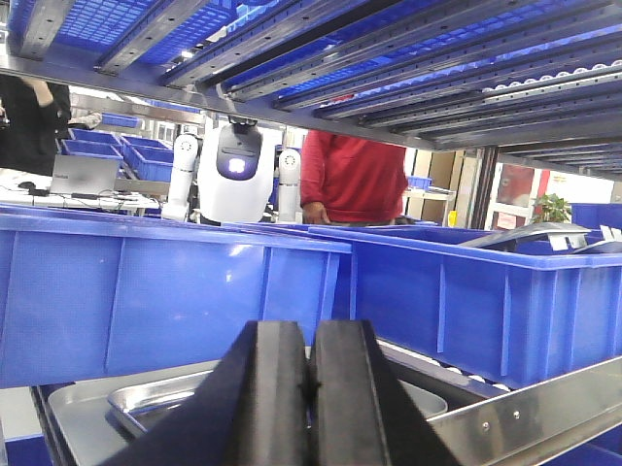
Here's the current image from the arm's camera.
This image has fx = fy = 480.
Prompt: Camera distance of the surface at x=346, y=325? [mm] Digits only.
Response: 110

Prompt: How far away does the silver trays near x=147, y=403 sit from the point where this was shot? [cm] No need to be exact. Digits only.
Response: 50

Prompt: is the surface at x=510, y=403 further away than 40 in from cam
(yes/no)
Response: no

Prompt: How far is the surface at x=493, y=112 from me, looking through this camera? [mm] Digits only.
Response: 1079

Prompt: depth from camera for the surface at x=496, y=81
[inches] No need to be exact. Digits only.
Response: 37

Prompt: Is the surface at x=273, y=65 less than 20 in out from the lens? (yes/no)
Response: no

